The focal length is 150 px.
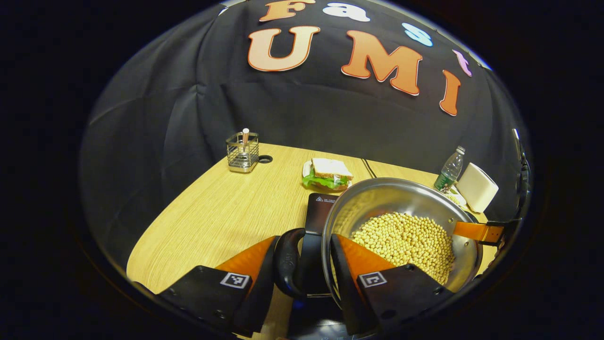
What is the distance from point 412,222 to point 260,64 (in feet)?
2.646

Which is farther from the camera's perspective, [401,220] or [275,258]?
[401,220]

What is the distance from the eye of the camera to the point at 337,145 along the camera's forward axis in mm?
646

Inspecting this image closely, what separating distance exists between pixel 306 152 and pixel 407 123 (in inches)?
18.75

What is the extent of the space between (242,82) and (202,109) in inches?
9.53

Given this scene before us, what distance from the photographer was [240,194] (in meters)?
0.341

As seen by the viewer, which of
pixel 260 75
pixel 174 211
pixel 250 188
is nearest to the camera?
pixel 174 211

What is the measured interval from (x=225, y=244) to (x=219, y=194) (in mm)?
156

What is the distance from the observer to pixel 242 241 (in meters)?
0.226

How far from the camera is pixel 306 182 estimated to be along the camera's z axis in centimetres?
40.0

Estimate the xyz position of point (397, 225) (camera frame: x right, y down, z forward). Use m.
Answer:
(0.169, 0.107, 0.209)

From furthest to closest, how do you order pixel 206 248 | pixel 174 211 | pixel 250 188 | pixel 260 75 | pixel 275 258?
1. pixel 260 75
2. pixel 250 188
3. pixel 174 211
4. pixel 206 248
5. pixel 275 258

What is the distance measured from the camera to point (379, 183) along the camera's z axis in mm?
221

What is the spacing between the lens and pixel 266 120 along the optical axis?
2.121 feet

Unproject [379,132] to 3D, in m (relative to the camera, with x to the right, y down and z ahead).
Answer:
(0.337, -0.186, 0.564)

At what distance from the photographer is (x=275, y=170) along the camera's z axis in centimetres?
46.7

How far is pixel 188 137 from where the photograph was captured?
0.534 m

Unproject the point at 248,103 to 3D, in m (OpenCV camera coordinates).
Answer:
(-0.246, -0.363, 0.611)

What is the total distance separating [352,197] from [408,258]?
0.148 meters

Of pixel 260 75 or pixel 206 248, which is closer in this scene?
pixel 206 248

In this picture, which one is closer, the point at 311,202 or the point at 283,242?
the point at 283,242

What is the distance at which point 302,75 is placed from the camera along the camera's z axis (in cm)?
50.2

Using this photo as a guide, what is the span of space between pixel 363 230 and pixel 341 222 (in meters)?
0.053
